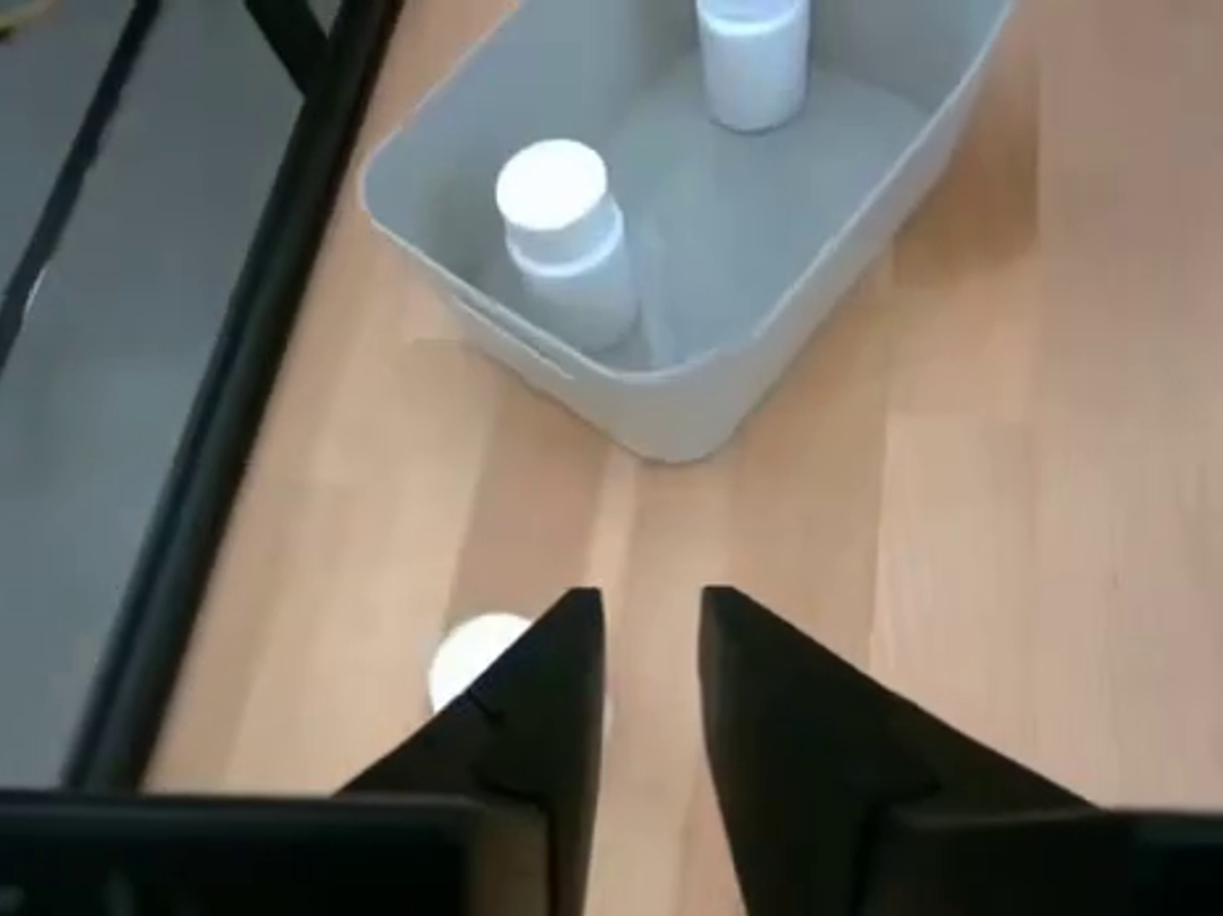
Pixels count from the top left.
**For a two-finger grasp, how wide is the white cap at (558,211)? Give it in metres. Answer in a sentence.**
It measures about 0.033 metres.

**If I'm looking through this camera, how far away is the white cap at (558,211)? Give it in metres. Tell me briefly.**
Maybe 0.262 metres.

